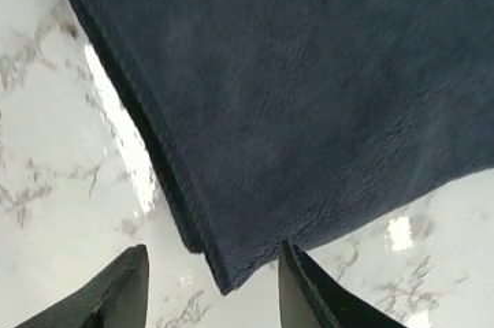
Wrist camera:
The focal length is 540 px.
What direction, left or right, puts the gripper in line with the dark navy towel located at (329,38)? right
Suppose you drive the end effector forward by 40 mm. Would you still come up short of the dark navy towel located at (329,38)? Yes
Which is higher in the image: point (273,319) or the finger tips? The finger tips
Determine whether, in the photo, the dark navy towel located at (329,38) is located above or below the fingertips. Above
